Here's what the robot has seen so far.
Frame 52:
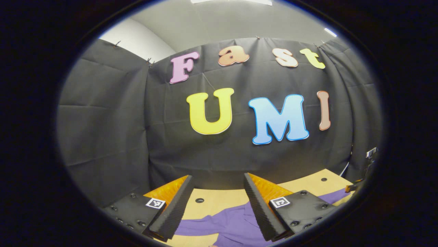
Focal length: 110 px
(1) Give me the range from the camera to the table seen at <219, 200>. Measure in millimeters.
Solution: About 587 millimeters
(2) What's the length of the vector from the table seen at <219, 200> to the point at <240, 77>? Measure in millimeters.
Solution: About 1021 millimeters
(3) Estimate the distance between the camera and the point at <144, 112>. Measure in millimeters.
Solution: About 993 millimeters
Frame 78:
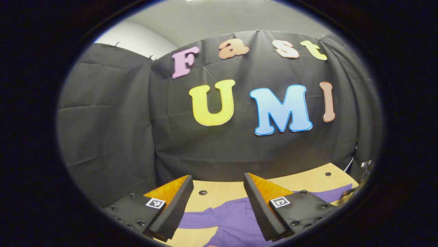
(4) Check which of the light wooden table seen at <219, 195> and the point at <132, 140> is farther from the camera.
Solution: The point at <132, 140>
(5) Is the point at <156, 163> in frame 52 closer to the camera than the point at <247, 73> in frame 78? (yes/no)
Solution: No
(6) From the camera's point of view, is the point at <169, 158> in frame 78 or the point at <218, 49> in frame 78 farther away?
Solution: The point at <169, 158> in frame 78
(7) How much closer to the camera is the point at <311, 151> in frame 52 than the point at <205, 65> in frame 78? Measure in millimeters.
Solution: 221 millimeters
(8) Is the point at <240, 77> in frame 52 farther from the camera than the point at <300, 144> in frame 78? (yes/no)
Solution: Yes
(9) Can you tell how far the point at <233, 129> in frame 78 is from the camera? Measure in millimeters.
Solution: About 734 millimeters
